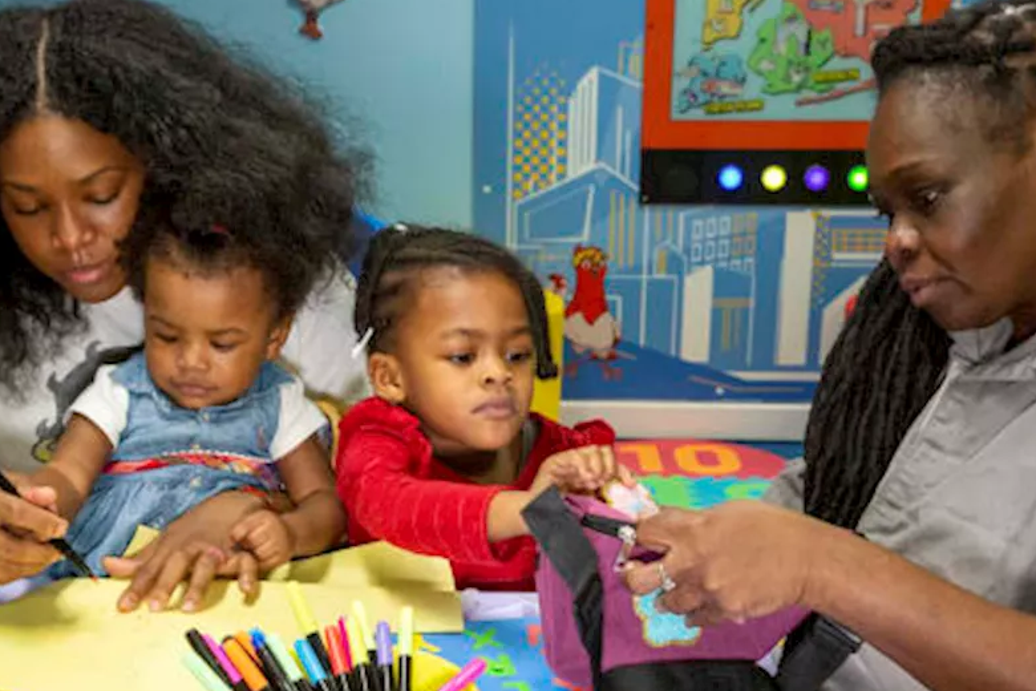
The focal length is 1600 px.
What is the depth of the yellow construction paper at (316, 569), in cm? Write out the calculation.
Endpoints: (126, 548), (453, 572)
Physical size ≈ 31.7 cm
Size in the image = √((453 - 126)² + (572 - 548)²) = 328 px
Depth = focal length · physical size / size in the image = 1600 · 31.7 / 328 = 154.6 cm
